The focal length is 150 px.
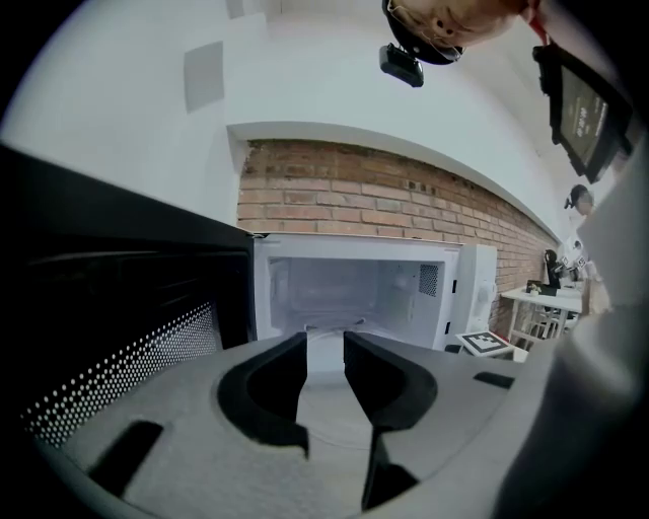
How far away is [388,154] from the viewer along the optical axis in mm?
588

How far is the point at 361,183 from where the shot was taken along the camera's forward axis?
577 mm

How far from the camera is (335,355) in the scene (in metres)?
0.256

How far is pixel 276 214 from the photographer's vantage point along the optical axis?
0.538m

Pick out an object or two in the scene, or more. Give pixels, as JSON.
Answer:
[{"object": "open door", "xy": [113, 313]}]

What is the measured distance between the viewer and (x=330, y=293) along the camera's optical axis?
0.481m

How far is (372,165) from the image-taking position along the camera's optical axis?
0.581 m

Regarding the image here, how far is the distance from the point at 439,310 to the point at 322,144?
2.257 ft

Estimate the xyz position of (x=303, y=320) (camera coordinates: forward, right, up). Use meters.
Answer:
(0.391, -0.056, -0.167)

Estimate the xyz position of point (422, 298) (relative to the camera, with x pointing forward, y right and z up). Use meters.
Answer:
(0.271, 0.196, -0.080)

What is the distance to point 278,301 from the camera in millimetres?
399

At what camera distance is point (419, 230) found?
2.016ft

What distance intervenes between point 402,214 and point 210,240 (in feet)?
2.237

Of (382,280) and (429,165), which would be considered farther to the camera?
(429,165)

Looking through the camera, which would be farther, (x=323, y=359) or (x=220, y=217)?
(x=220, y=217)

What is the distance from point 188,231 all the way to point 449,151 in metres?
0.853

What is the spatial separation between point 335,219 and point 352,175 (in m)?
0.202

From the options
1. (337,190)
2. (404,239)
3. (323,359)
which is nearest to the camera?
(404,239)
